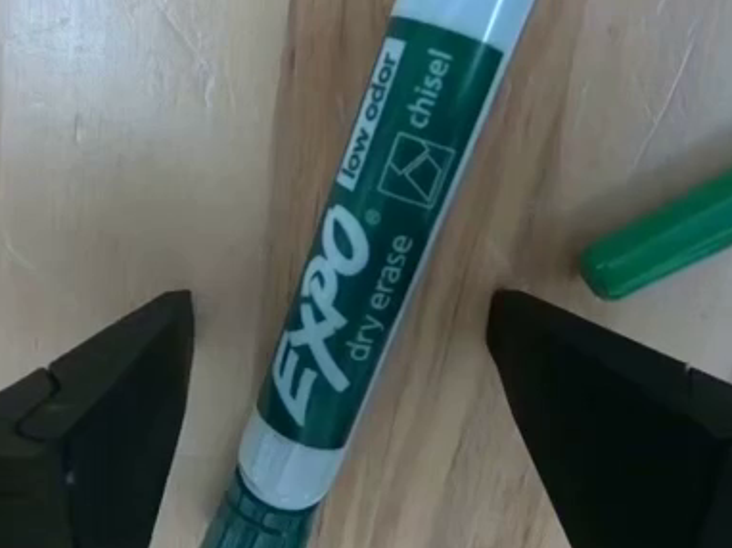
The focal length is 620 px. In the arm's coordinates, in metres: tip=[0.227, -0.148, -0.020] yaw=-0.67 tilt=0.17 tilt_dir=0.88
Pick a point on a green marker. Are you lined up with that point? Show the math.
Green marker: at (386, 207)
Going straight down, the gripper lands at: (350, 321)
Gap right in the picture ≈ 0.002 m
Gap up in the picture ≈ 0.025 m
Picture right, in the arm's axes = (cos(yaw), sin(yaw)) = (cos(-0.67), sin(-0.67)) = (0.784, -0.621)
Picture up, in the arm's axes = (-sin(yaw), cos(yaw)) = (0.621, 0.784)
Move = gap right × picture right + gap up × picture up = 0.002 × (0.784, -0.621) + 0.025 × (0.621, 0.784) = (0.017, 0.018) m
New position = tip + move = (0.227, -0.148) + (0.017, 0.018) = (0.244, -0.130) m
Length of the move = √(0.017² + 0.018²) = 0.025 m
Lined up (within 0.02 m)? 0.025 ≥ 0.02, so no
